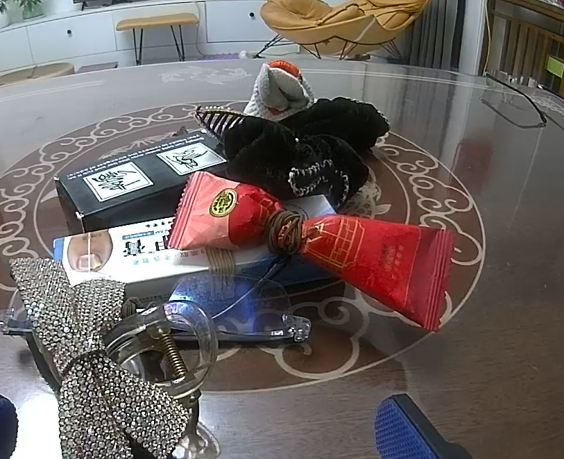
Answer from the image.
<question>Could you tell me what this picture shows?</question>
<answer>A pile of small items, including a red packet, boxes and a glittering bow, sits on a shiny dark table with a scrolled pattern, with a living room behind it.</answer>
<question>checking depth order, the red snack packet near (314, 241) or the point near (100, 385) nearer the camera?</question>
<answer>The point near (100, 385)</answer>
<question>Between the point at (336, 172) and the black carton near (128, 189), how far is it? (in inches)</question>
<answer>4.3 inches</answer>
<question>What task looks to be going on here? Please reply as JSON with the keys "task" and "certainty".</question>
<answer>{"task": "picking up or sorting small items piled on a table", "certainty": "low"}</answer>
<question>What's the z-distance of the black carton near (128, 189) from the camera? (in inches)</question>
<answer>8.3 inches</answer>
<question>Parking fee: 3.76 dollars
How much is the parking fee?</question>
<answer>The parking fee is 3.76 dollars.</answer>
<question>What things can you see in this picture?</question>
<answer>I can see a red wrapped packet, a black box, a white and blue box, a sparkly bow, black fuzzy hair accessories, glasses and a tan chair on a patterned floor area beyond the table.</answer>
